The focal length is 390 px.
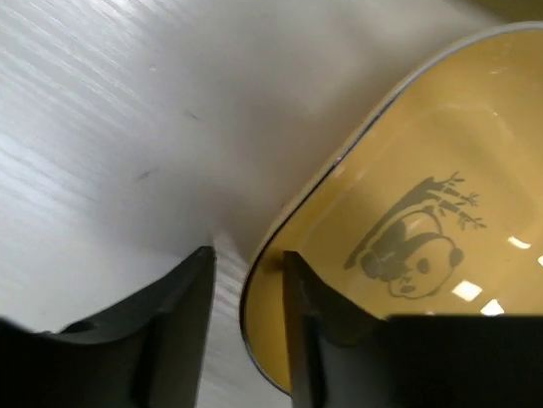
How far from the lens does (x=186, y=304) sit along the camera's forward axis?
100 mm

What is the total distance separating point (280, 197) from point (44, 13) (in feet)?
0.30

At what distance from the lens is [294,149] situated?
139mm

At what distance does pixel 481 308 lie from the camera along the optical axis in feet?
0.59

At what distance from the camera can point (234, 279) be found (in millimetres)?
155

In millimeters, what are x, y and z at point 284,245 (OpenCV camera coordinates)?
(5, 16, 148)

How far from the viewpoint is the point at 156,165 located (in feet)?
0.43

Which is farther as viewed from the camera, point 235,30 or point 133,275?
point 133,275

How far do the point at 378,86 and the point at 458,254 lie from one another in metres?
0.08

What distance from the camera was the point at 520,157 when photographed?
14.9 centimetres

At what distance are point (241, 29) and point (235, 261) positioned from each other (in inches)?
3.25

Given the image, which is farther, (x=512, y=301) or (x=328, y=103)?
(x=512, y=301)

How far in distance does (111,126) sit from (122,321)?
72 mm

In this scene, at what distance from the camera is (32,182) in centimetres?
12.7

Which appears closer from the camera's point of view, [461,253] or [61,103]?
[61,103]

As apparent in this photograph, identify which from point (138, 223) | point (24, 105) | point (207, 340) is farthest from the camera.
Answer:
point (207, 340)

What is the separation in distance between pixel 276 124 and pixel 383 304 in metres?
0.09

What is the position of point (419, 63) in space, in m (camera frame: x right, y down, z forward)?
(0.050, -0.048, 0.134)

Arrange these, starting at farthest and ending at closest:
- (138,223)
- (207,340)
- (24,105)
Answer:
(207,340) → (138,223) → (24,105)

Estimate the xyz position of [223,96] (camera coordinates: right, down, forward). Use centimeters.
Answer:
(-1.6, -3.5, 12.8)

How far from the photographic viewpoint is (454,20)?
13.2 centimetres

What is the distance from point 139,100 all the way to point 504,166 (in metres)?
0.14

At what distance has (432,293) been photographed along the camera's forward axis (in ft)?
0.57
